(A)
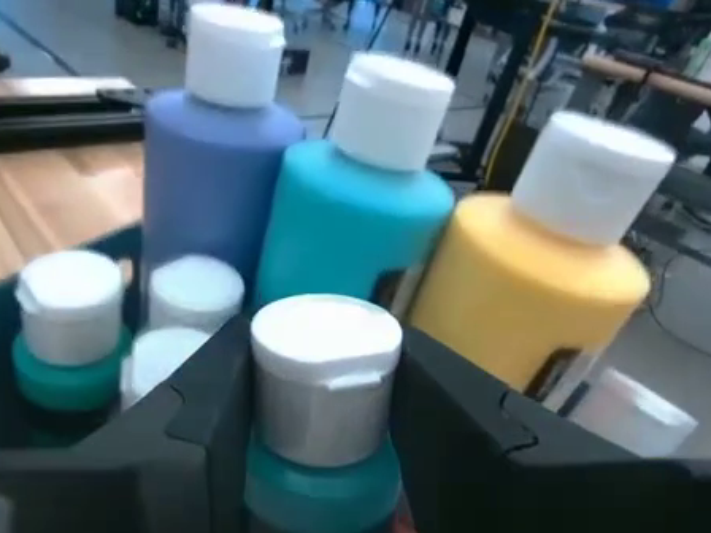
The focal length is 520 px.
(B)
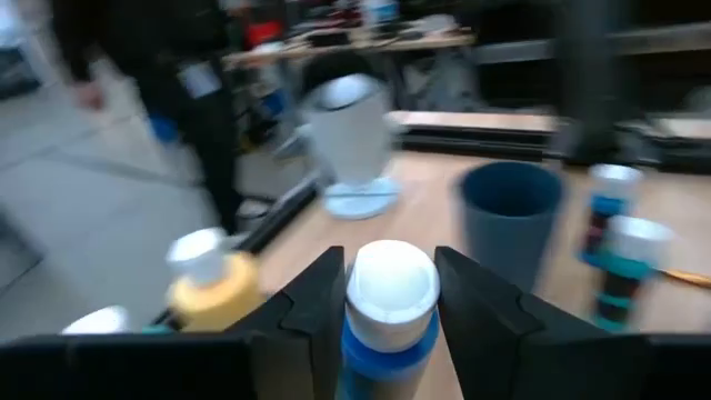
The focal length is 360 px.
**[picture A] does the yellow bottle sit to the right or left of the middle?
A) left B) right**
B) right

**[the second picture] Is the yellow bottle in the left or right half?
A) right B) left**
B) left

